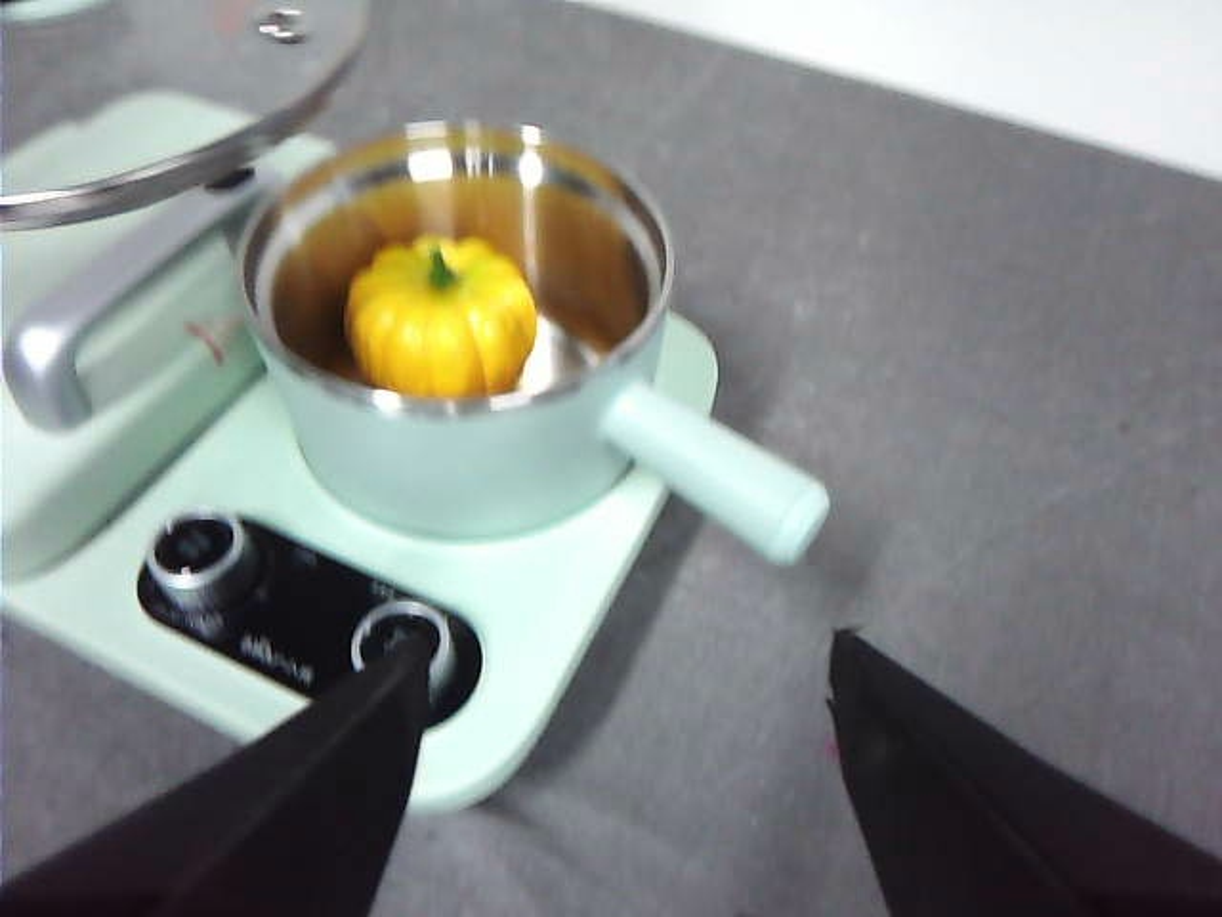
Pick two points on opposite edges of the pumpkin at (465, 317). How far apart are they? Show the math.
Actual size ≈ 7.7 cm
Edge pixels: (346, 317), (537, 317)
Size in pixels = 537 − 346 = 191 px
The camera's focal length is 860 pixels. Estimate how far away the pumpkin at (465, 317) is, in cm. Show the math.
Distance from the camera = focal length × actual size / size in pixels = 860 × 7.7 / 191 = 34.7 cm
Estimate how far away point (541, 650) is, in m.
0.315
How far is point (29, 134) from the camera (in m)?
0.569
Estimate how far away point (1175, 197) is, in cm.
61.5
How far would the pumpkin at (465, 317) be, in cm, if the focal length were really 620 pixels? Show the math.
Distance from the camera = focal length × actual size / size in pixels = 620 × 7.7 / 191 = 25.0 cm
